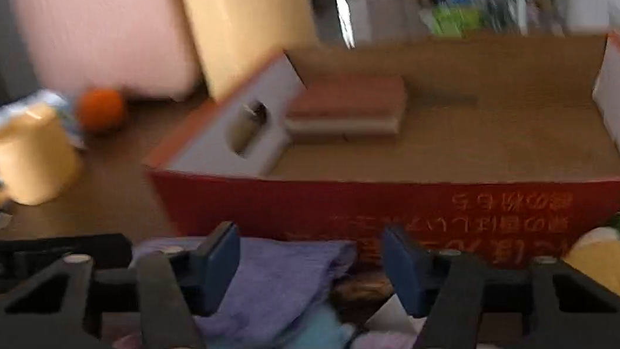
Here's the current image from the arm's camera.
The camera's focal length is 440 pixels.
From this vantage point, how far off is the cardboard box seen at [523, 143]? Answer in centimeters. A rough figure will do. 32 cm
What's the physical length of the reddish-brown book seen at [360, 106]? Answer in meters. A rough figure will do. 0.11 m
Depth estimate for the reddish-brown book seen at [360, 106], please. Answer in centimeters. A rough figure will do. 37 cm
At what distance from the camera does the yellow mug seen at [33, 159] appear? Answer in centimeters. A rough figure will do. 39 cm
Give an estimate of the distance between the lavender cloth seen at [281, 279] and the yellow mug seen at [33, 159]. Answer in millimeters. 337 mm
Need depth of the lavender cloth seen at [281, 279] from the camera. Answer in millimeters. 194 mm
